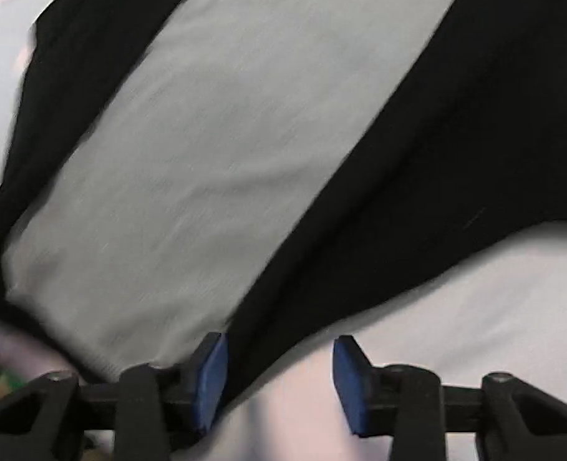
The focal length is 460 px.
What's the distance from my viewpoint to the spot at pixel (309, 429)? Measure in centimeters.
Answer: 20.6 centimeters
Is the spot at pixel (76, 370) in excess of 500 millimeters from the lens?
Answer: no
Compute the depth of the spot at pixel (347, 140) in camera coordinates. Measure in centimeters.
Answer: 25.7 centimeters
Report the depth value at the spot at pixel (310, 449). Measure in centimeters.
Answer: 20.2 centimeters
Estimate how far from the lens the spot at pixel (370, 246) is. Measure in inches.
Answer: 9.1 inches
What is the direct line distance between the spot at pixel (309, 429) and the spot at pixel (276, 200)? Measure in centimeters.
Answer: 11.9 centimeters
